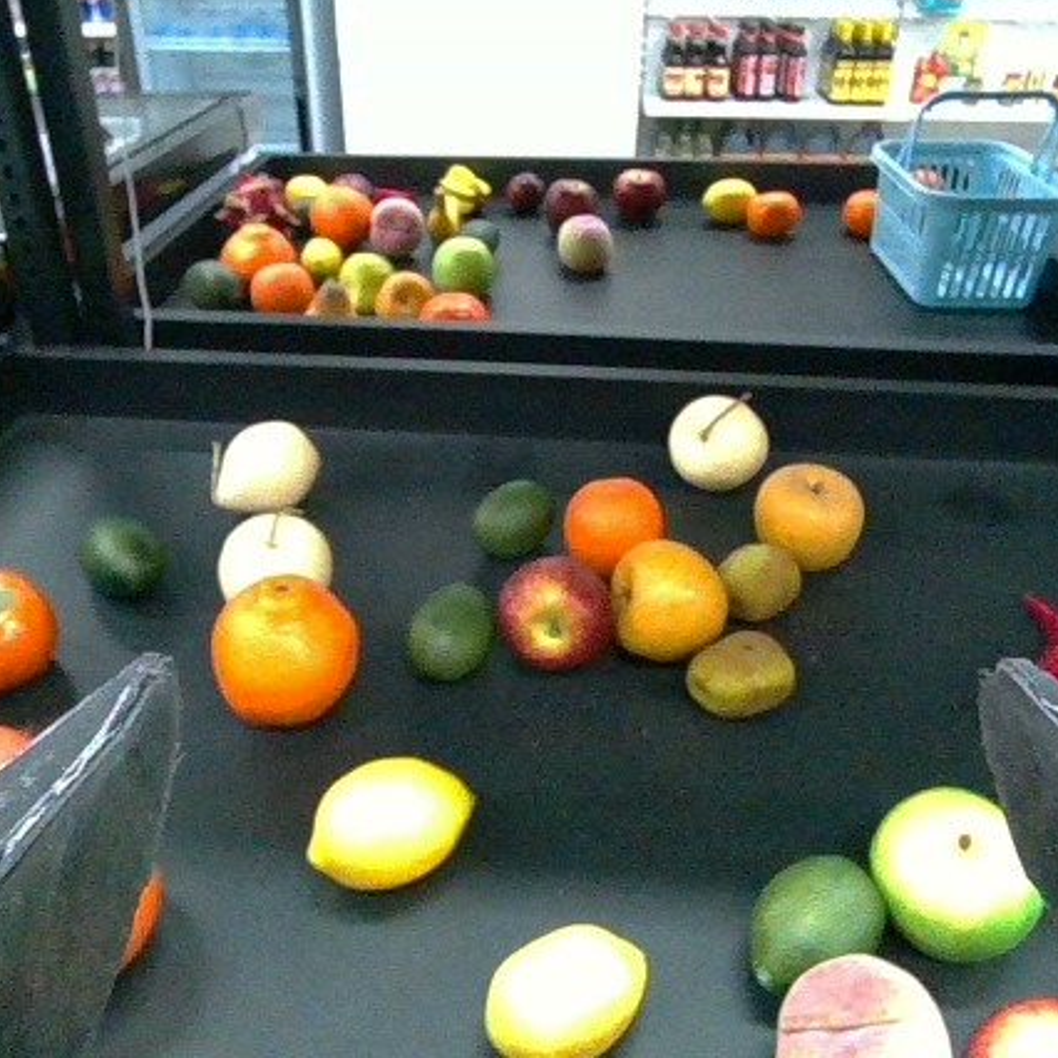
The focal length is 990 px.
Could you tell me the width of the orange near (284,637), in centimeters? Around 9.4 cm.
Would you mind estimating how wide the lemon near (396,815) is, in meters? Around 0.077 m.
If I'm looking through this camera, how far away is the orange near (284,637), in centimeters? Around 63.7 cm.
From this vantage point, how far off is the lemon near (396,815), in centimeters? Around 54.7 cm.
